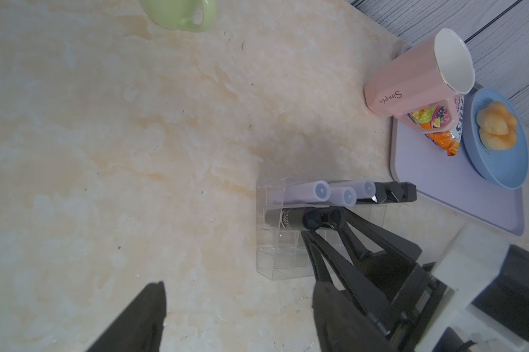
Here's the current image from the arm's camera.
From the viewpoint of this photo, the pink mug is 27.9 cm away.
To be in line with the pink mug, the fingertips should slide 24.1 cm to the right.
